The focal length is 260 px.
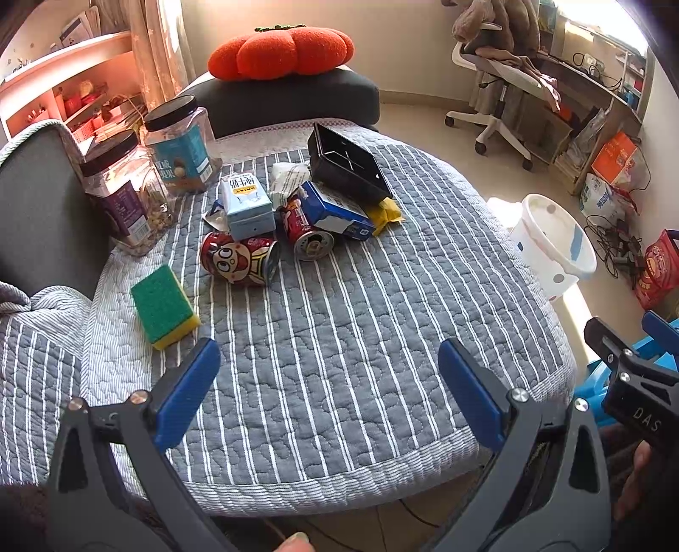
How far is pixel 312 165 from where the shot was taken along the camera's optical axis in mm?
294

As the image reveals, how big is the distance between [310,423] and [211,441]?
0.314 ft

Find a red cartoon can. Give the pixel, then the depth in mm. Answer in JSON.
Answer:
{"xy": [240, 260], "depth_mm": 262}

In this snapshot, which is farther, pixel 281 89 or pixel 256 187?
pixel 281 89

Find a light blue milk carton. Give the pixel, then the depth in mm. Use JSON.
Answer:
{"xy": [247, 205], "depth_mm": 255}

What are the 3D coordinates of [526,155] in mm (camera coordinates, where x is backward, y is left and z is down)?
(-1006, -1073, -602)

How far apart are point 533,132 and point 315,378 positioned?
6.818 feet

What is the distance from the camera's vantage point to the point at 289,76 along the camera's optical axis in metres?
0.48

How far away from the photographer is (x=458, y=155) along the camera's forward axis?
1.03m

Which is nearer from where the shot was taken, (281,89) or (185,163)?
(185,163)

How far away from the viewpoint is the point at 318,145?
0.950ft

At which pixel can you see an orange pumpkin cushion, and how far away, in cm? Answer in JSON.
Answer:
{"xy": [282, 51], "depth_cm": 38.3}

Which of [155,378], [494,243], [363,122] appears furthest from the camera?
[363,122]

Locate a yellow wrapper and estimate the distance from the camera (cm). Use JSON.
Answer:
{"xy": [387, 212], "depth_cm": 34.2}

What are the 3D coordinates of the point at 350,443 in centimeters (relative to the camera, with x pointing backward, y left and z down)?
(-18.9, -2.0, 15.4)

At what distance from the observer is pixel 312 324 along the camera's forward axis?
262 mm

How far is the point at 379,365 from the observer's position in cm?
23.5

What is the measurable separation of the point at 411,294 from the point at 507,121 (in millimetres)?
1753

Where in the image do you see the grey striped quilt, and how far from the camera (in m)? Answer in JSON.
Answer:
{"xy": [361, 340], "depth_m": 0.251}

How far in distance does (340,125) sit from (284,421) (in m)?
0.58

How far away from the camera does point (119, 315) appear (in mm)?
255

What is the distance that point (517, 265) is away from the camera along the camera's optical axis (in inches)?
12.00

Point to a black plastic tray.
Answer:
(346, 164)
